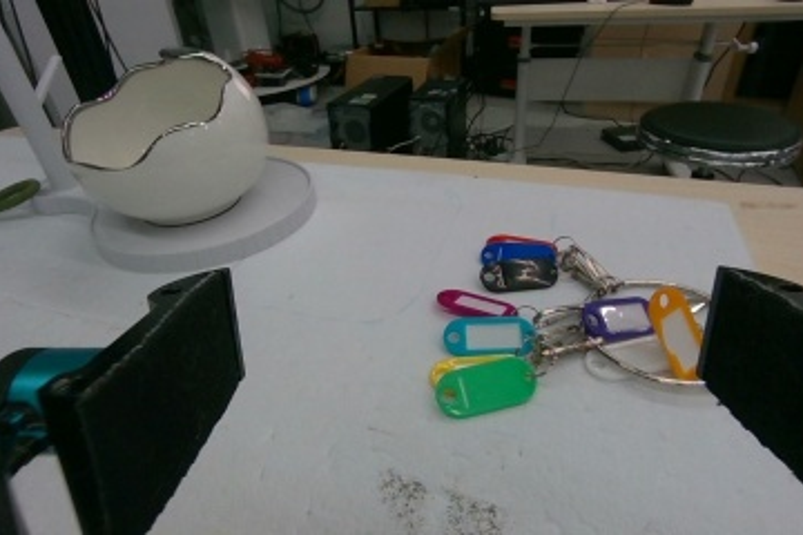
### Is the white egg-shaped bowl at <166, 141> small enough across to fit a 2 inches opening? Return a boolean.
false

